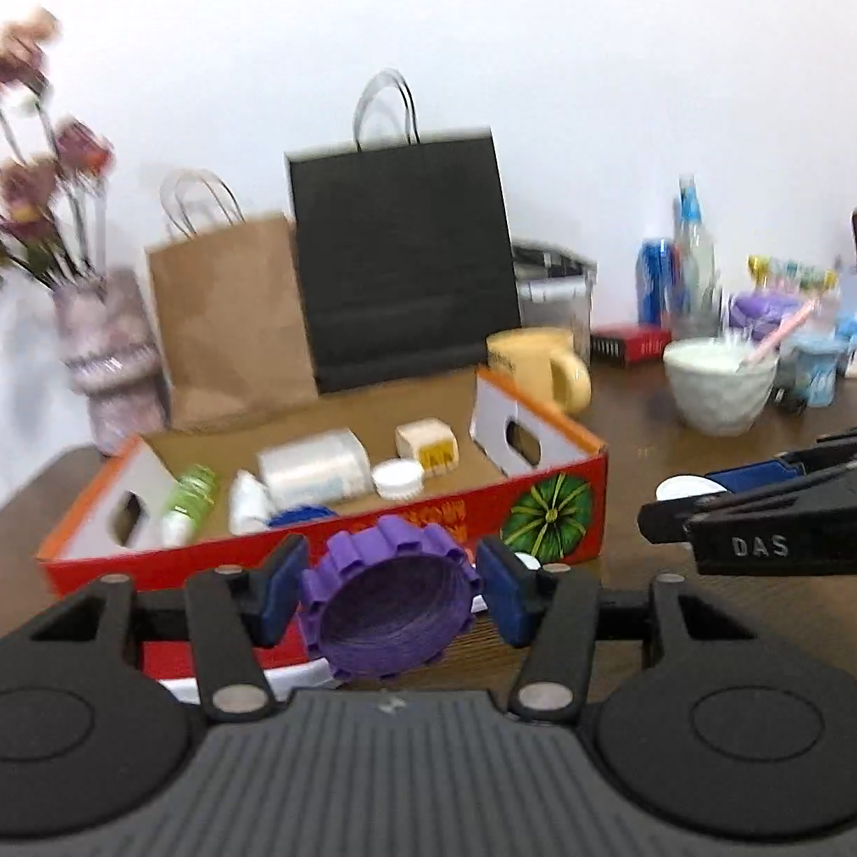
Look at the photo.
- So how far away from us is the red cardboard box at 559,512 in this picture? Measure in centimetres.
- The red cardboard box at 559,512 sits about 28.0 cm away.
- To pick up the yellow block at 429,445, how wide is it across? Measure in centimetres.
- Around 5.2 cm, I'd say.
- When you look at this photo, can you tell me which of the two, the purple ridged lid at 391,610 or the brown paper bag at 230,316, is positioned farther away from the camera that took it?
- the brown paper bag
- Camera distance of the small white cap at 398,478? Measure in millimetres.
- I'd say 417 mm.
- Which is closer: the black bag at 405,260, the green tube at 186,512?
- The green tube is the nearer one.
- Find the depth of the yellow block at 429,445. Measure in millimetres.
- The yellow block at 429,445 sits about 440 mm away.
